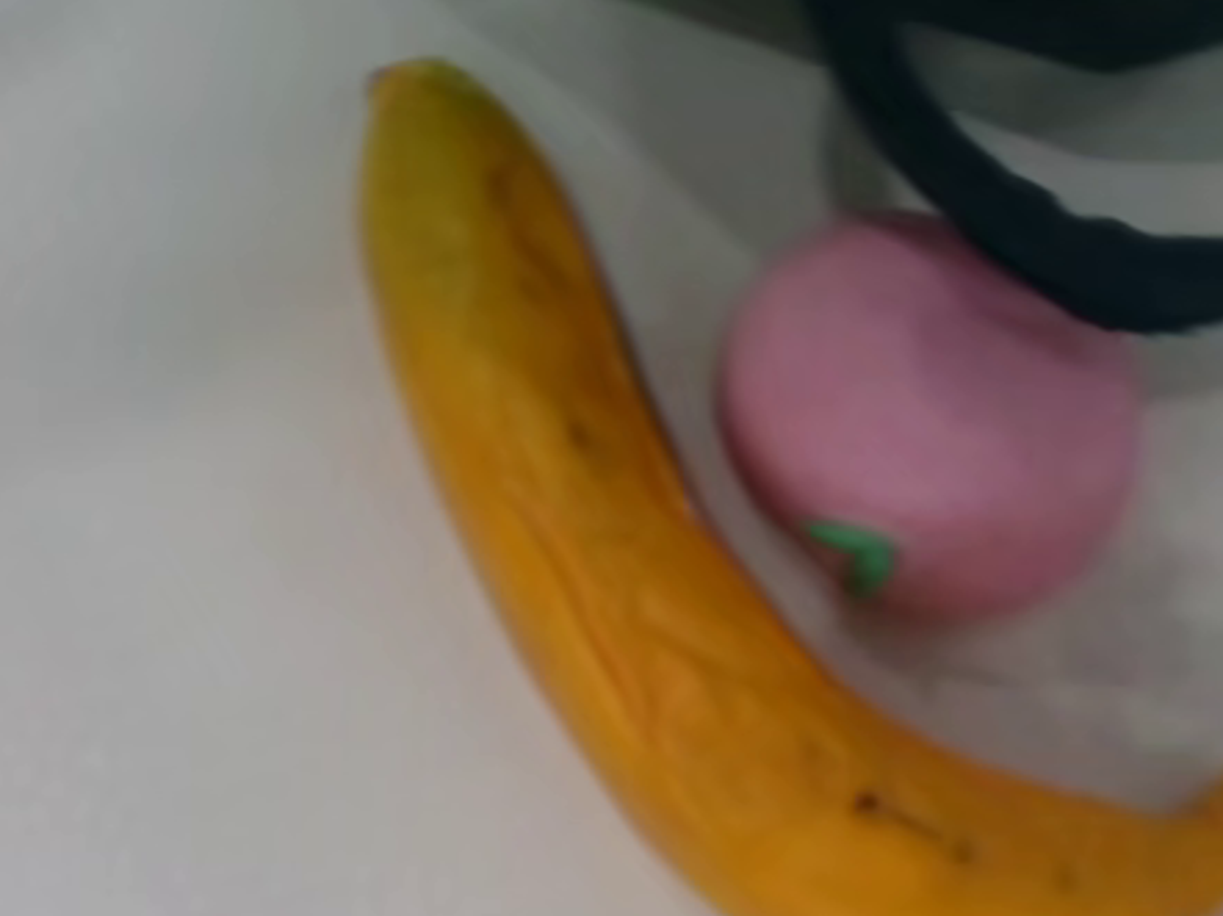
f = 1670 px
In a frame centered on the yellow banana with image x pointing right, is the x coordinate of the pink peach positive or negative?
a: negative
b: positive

b

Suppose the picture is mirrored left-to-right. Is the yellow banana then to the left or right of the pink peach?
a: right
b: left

a

